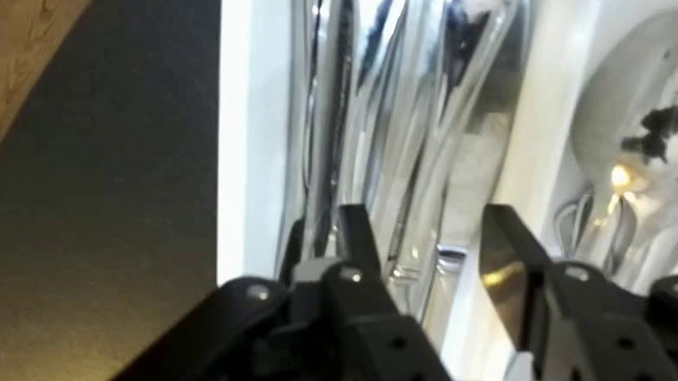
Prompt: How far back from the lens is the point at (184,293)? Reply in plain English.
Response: About 28.3 centimeters.

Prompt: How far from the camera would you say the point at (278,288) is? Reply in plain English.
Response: 12.1 centimeters from the camera.

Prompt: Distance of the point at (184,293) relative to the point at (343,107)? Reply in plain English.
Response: Just about 12.3 centimeters.

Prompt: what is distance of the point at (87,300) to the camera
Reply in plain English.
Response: Roughly 29.6 centimeters from the viewpoint.

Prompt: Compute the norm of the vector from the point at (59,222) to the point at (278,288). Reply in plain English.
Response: About 19.8 centimeters.

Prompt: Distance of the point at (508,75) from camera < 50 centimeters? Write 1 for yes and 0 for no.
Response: 1

